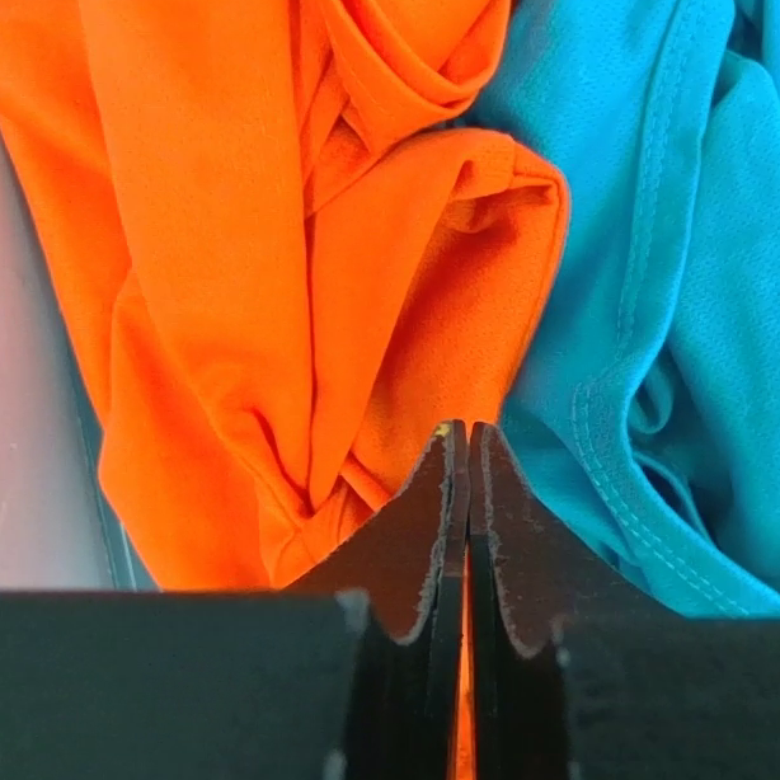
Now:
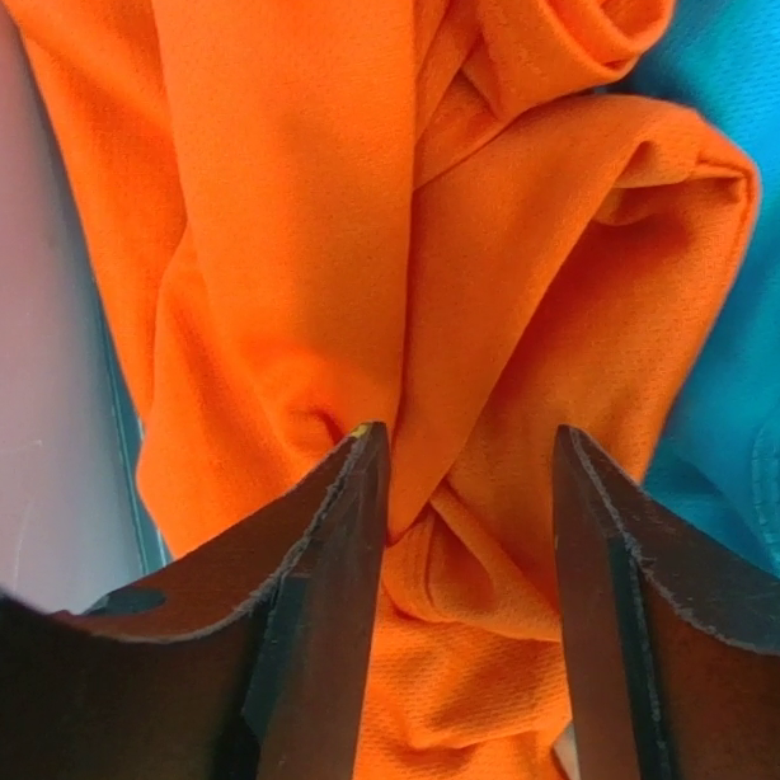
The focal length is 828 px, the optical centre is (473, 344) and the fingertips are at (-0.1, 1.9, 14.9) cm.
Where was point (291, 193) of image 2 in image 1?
[204, 218]
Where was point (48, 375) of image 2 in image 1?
[18, 383]
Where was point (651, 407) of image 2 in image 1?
[495, 372]
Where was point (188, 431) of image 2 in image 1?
[140, 430]
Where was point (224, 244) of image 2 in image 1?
[161, 271]
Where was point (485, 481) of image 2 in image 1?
[382, 452]
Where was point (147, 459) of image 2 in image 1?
[107, 456]
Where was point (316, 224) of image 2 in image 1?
[231, 248]
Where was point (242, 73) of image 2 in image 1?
[159, 127]
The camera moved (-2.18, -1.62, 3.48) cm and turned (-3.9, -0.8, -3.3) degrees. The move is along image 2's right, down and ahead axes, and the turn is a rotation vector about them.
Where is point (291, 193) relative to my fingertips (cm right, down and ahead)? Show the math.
Match in image 1: (204, 218)
Lens distortion: small
With the camera's turn undone = (204, 218) rotated by (3.9, 0.8, 3.3) degrees = (223, 145)
Disparity in x = 223 - 291 = -68 px
Pixels from centre = 223 - 473 = -250 px
Depth = (focal length × move right - pixels from centre × move ahead) / disparity = (828 × (-2.18) - (-250) × 3.48) / (-68) = (-1805.04 - (-870)) / (-68) = -935.04 / (-68) = 13.8 cm
Right of the camera = (x - centre x) × depth / focal length = (291 - 473) × 13.8 / 828 = -3.0 cm
Down from the camera = (y - centre y) × depth / focal length = (193 - 344) × 13.8 / 828 = -2.5 cm
Offset = (right, down, depth) - fingertips = (-3.0, -2.5, 13.8) - (-0.1, 1.9, 14.9) = (-2.9, -4.4, -1.1) cm
Between the fingers? no
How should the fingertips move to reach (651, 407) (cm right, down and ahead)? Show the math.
Match in image 1: (495, 372)
Lens distortion: small
With the camera's turn undone = (495, 372) rotated by (3.9, 0.8, 3.3) degrees = (507, 317)
Disparity in x = 507 - 651 = -144 px
Pixels from centre = 507 - 473 = 34 px
Depth = (focal length × move right - pixels from centre × move ahead) / disparity = (828 × (-2.18) - 34 × 3.48) / (-144) = (-1805.04 - 118.32) / (-144) = -1923.36 / (-144) = 13.4 cm
Right of the camera = (x - centre x) × depth / focal length = (651 - 473) × 13.4 / 828 = 2.9 cm
Down from the camera = (y - centre y) × depth / focal length = (407 - 344) × 13.4 / 828 = 1.0 cm
Offset = (right, down, depth) - fingertips = (2.9, 1.0, 13.4) - (-0.1, 1.9, 14.9) = (3.0, -0.9, -1.5) cm
Between the fingers? maybe
